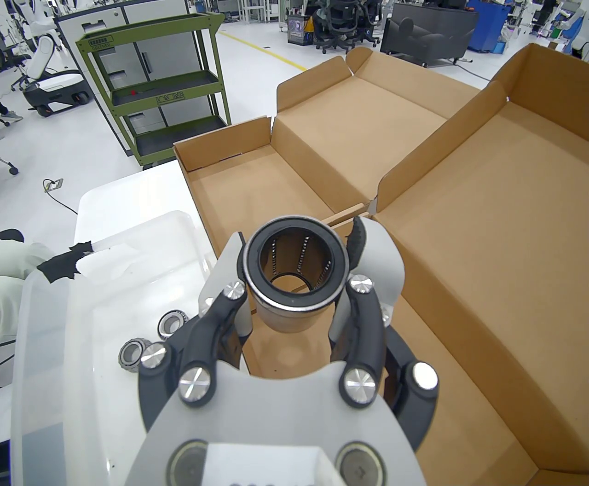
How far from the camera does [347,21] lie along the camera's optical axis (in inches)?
106.18

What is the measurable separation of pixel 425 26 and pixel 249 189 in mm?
3242

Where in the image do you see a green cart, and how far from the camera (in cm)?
(151, 106), 118.1 cm

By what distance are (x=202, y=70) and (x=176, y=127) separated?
16.32 inches

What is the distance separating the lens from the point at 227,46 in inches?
127.95

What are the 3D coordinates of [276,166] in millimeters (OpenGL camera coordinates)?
(-22, 135, -459)

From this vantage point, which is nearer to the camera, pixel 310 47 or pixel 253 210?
pixel 253 210

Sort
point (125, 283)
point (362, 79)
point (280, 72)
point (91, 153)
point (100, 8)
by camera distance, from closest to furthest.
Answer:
1. point (125, 283)
2. point (362, 79)
3. point (100, 8)
4. point (91, 153)
5. point (280, 72)

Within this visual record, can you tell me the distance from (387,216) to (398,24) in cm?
346.6

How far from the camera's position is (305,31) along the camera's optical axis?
3115mm

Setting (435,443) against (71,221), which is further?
(71,221)

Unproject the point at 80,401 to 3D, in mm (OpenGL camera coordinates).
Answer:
(-240, -199, -232)

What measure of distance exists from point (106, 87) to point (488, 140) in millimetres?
1782

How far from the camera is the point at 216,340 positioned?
0.07 m

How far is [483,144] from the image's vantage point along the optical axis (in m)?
0.23

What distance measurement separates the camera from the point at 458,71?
96.47 inches

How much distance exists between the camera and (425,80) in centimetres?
36.4

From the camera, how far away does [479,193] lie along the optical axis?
218 millimetres

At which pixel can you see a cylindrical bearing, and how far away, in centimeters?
(286, 317), 9.6 centimeters
